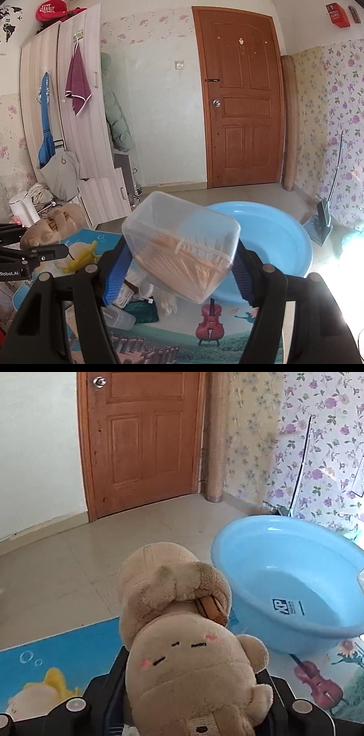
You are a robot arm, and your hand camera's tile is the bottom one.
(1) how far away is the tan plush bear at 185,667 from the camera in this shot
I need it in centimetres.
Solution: approx. 7.5 cm
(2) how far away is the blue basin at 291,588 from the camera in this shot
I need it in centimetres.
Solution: approx. 41.2 cm
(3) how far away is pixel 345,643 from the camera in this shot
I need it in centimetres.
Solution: approx. 32.1 cm
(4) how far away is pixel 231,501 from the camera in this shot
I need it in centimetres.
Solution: approx. 194.6 cm
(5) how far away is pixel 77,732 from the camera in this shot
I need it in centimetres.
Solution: approx. 6.2 cm
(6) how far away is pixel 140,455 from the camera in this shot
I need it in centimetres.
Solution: approx. 166.4 cm
